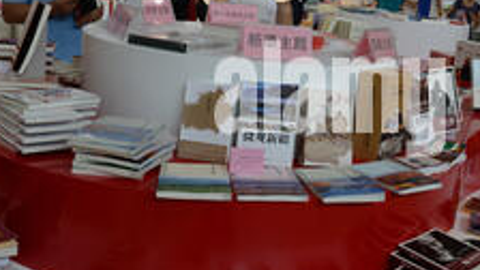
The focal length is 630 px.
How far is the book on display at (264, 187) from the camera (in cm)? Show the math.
Opposite edges: (230, 184), (303, 185)
Real span ≈ 21.2 cm
Span in pixels = √((303 - 230)² + (185 - 184)²) = 73 px
Depth = focal length × real span / span in pixels = 630 × 21.2 / 73 = 183.0 cm
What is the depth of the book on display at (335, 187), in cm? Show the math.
Opposite edges: (296, 170), (385, 198)
Real span ≈ 28.6 cm
Span in pixels = √((385 - 296)² + (198 - 170)²) = 93 px
Depth = focal length × real span / span in pixels = 630 × 28.6 / 93 = 193.7 cm
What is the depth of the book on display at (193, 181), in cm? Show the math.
Opposite edges: (157, 181), (230, 184)
Real span ≈ 20.5 cm
Span in pixels = √((230 - 157)² + (184 - 181)²) = 73 px
Depth = focal length × real span / span in pixels = 630 × 20.5 / 73 = 176.9 cm
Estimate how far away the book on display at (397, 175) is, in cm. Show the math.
Opposite edges: (355, 164), (433, 190)
Real span ≈ 27.7 cm
Span in pixels = √((433 - 355)² + (190 - 164)²) = 82 px
Depth = focal length × real span / span in pixels = 630 × 27.7 / 82 = 212.8 cm
